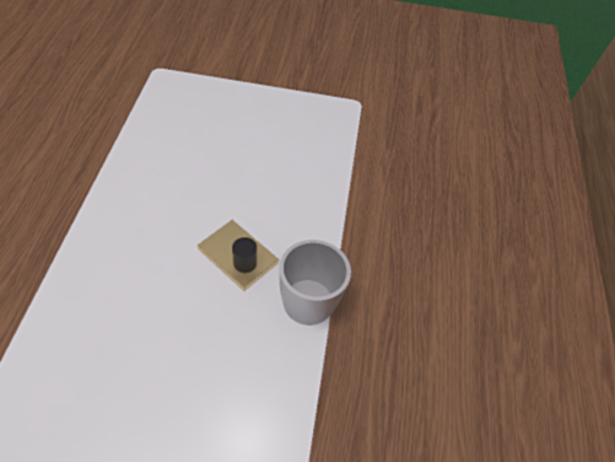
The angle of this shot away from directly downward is 37 degrees.
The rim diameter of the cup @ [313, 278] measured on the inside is 6 centimetres.
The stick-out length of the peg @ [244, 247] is 3 centimetres.
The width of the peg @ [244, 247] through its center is 3 centimetres.
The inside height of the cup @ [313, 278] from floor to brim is 6 centimetres.
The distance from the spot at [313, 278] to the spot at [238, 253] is 8 centimetres.
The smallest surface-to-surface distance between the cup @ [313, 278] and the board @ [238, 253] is 3 centimetres.
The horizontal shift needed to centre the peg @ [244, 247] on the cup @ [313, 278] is 8 centimetres.
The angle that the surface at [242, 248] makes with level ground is 1 degree.
